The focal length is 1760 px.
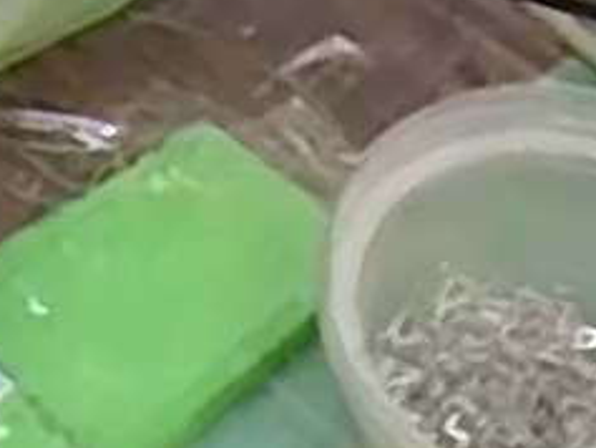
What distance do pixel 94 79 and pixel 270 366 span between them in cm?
9.5

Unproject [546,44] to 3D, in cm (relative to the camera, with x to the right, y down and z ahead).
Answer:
(6.3, -4.5, 45.2)

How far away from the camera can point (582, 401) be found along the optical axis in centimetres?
36.1

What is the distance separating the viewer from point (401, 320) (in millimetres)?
377

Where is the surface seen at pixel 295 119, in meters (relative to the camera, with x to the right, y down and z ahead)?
(-0.001, -0.025, 0.426)

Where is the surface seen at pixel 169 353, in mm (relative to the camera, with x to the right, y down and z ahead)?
(-27, 27, 367)

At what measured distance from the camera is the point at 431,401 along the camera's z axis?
1.201ft

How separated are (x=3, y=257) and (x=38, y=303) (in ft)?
0.052

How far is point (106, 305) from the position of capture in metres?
0.373

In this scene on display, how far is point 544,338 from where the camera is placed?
37.3cm

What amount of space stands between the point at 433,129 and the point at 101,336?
0.081 m

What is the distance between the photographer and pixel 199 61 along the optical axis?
0.436 meters

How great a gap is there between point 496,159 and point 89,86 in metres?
0.114

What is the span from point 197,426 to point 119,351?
23 mm

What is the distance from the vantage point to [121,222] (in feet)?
1.272

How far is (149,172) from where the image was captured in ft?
1.303

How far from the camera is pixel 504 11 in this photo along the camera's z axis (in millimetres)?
456
